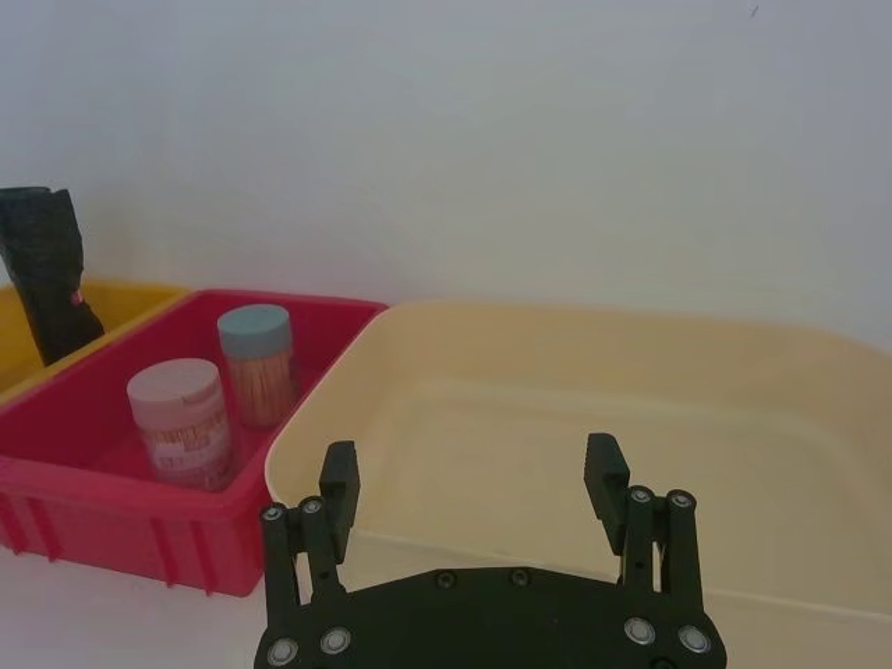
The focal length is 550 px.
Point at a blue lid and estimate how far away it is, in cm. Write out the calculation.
Pixel: (255, 332)
Opposite edges: (218, 331), (290, 331)
Size in the image = 290 - 218 = 72 px
Physical size: about 4.8 cm
Distance = focal length * physical size / size in the image = 550 * 4.8 / 72 = 36.7 cm
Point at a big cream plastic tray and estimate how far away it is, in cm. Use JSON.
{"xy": [558, 319], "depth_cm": 42.4}
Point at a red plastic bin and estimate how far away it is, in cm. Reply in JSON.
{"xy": [154, 521], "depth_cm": 26.0}
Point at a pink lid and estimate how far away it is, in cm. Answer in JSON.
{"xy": [180, 420], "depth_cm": 30.6}
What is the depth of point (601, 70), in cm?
36.4
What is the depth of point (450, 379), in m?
0.457
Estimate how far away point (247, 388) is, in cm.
39.4
